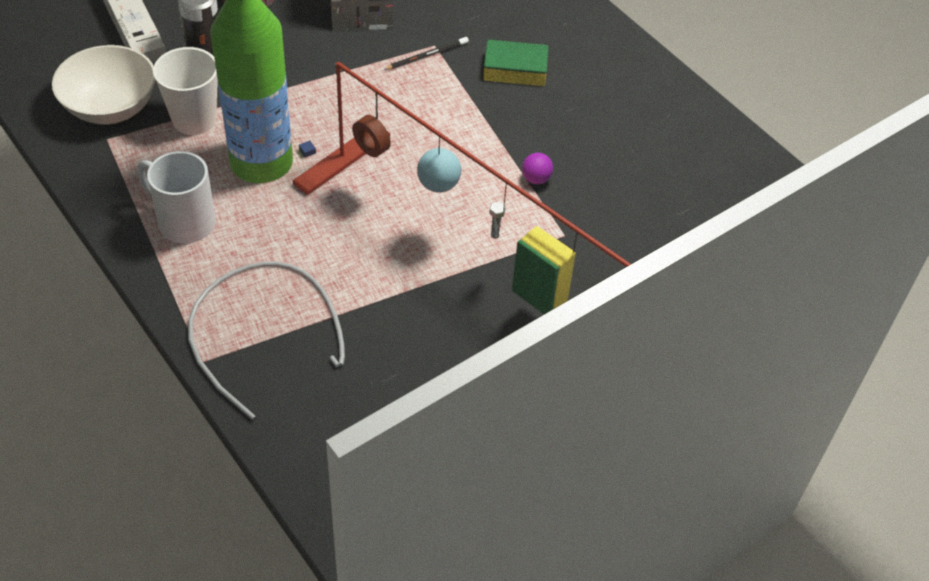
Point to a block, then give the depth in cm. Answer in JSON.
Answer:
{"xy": [307, 149], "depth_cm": 175.0}

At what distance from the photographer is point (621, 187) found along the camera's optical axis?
174.9 cm

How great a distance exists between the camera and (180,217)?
63.37 inches

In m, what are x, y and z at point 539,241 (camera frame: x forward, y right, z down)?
(1.496, 0.090, -0.058)

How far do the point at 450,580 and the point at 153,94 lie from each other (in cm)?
85.7

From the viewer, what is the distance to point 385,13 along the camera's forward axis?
1.909 meters

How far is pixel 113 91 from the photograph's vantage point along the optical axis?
1.816 meters

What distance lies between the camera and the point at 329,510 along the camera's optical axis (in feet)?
4.663

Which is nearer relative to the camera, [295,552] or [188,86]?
[188,86]

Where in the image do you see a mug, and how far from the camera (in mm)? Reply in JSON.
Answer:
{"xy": [183, 208], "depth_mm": 1597}

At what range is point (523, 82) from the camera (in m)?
1.865

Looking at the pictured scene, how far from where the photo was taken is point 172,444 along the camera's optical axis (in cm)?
229.8

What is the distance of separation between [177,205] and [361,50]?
17.81 inches

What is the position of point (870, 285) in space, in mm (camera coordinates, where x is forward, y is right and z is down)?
(1618, 524, -7)

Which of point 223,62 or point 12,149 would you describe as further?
point 12,149

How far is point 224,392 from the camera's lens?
4.932 feet

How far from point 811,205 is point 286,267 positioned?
0.678m

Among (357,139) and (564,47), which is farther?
(564,47)

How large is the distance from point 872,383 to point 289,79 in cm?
131.0
